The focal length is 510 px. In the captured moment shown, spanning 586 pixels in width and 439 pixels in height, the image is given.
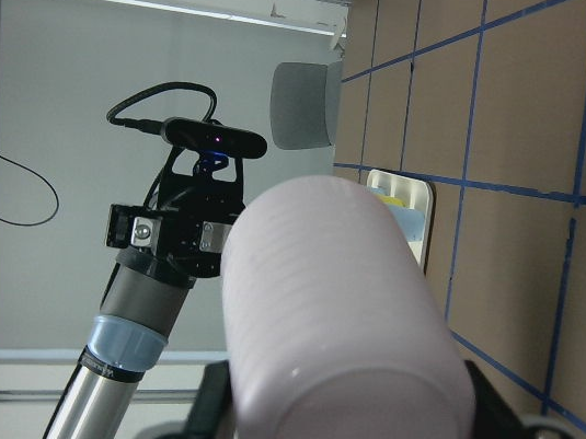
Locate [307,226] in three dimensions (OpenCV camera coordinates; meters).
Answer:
(0.004, 0.002, 0.147)

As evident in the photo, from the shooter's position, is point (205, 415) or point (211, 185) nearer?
point (205, 415)

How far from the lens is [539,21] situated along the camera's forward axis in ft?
2.087

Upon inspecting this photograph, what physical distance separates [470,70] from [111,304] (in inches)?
24.80

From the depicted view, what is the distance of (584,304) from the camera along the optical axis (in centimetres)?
54.4

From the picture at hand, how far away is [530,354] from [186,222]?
0.474 meters

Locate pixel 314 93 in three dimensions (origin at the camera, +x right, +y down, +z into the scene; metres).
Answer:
(0.090, -0.521, 2.071)

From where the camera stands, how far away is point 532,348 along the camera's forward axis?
0.620 metres

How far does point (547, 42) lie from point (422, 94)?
0.343 m

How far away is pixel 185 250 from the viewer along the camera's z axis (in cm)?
38.6

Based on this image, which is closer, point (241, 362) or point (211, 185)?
point (241, 362)

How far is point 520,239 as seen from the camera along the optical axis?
0.653m

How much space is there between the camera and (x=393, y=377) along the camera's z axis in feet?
0.372

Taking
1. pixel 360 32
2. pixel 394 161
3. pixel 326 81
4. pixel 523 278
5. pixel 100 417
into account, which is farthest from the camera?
pixel 326 81

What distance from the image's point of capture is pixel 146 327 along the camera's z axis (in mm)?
508

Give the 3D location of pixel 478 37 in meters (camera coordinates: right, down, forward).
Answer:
(0.290, -0.285, 0.775)

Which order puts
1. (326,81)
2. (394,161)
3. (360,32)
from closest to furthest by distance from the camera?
(394,161) < (360,32) < (326,81)

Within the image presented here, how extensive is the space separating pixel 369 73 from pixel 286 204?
1.163 meters

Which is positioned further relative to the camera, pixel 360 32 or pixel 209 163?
pixel 360 32

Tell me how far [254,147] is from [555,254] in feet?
1.276

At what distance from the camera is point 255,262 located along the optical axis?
0.145m

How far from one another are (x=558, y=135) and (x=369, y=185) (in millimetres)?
592

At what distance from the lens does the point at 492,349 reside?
70.1cm
